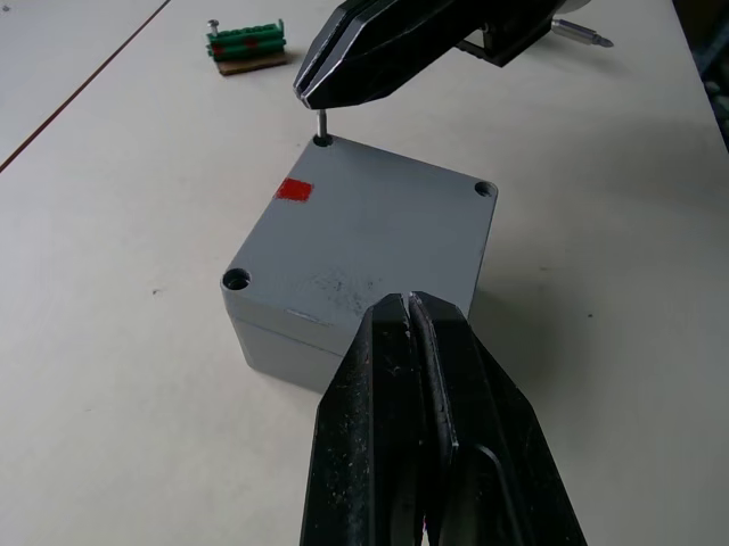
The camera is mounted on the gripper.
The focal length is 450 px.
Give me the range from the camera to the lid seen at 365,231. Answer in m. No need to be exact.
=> 0.15m
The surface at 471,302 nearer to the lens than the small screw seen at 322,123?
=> Yes
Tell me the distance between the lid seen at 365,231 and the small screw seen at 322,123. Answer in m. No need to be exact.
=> 0.05m
